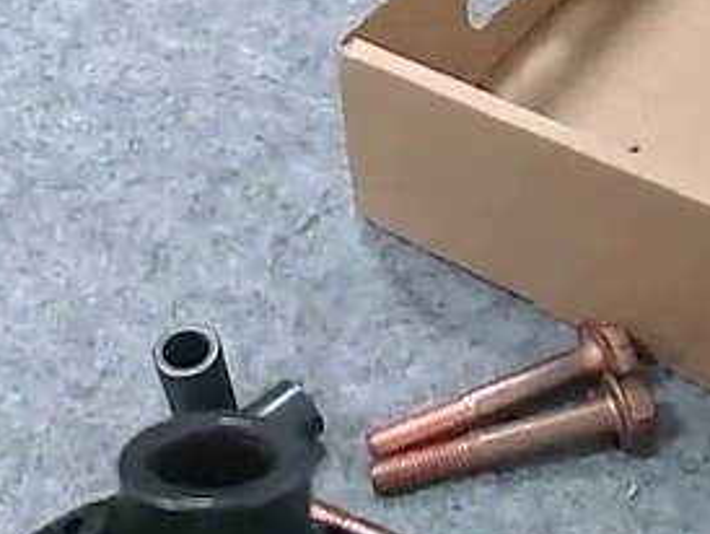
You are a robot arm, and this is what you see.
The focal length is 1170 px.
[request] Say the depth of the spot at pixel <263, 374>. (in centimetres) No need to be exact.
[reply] 31 cm
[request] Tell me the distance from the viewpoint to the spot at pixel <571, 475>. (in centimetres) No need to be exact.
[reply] 29 cm
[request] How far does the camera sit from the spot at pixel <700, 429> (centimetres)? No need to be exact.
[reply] 30 cm
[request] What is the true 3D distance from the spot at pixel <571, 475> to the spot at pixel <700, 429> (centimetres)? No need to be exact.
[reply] 3 cm
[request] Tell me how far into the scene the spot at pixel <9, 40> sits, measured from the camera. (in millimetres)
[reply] 416 mm
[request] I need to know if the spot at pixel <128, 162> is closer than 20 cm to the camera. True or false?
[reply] False
